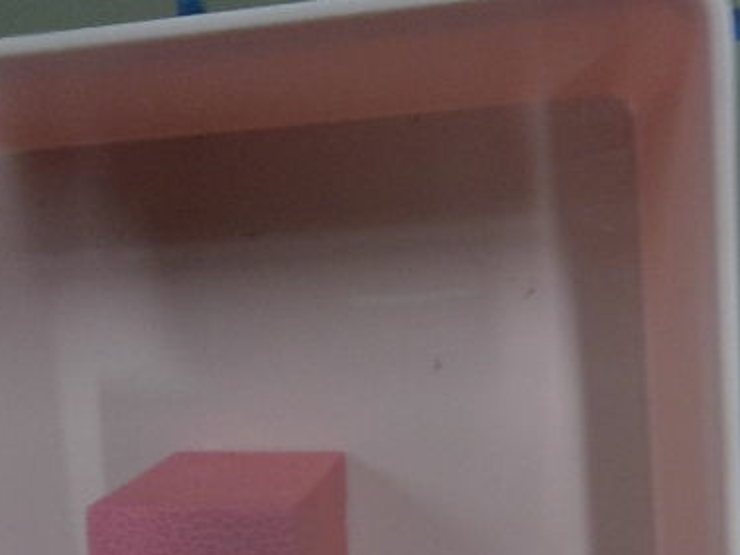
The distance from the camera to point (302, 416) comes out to 318 mm.
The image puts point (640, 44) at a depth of 236 mm.
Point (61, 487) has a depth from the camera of 336 mm.
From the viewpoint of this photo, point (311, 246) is 316 mm away.
